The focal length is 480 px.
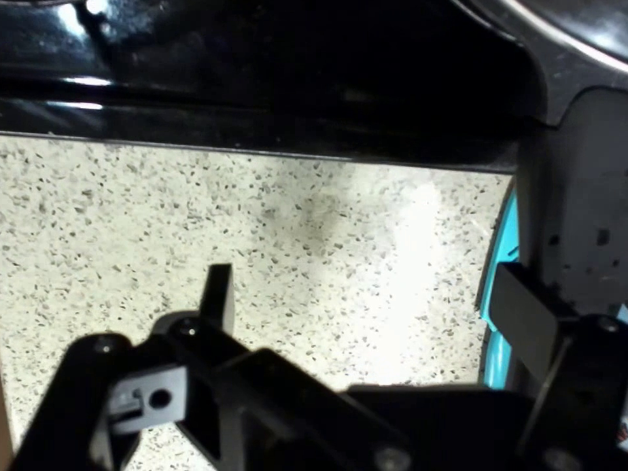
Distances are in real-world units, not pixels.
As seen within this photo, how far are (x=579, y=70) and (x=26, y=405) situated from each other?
0.357 metres

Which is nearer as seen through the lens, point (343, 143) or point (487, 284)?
point (343, 143)

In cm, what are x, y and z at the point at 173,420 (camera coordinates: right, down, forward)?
(-3.4, 4.5, 11.4)

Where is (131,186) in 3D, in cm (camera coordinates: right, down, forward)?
(-10.0, -2.7, 25.6)

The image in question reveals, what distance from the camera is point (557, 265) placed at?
0.159 meters

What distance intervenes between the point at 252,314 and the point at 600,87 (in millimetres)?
214

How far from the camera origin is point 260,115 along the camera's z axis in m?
0.195

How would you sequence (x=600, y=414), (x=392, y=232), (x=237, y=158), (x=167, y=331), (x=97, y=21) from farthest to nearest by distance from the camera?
1. (x=392, y=232)
2. (x=237, y=158)
3. (x=97, y=21)
4. (x=167, y=331)
5. (x=600, y=414)

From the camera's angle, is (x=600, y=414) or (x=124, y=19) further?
(x=124, y=19)

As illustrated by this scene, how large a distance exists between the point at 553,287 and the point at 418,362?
0.172 metres

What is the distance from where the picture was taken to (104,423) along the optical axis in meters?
0.083

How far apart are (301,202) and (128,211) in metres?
0.097

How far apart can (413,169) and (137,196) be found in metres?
0.152

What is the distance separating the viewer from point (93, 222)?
0.263 meters

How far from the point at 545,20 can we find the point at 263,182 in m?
0.161

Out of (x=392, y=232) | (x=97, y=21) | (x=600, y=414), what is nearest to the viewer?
(x=600, y=414)

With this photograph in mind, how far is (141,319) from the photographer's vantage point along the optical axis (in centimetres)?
29.0

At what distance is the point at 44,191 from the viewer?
25.4 centimetres

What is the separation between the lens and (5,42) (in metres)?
0.181

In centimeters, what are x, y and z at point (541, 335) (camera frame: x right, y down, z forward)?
(6.3, 2.8, 13.8)

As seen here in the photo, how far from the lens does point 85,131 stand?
188mm

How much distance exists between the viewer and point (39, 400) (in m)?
0.310

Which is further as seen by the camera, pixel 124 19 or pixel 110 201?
pixel 110 201
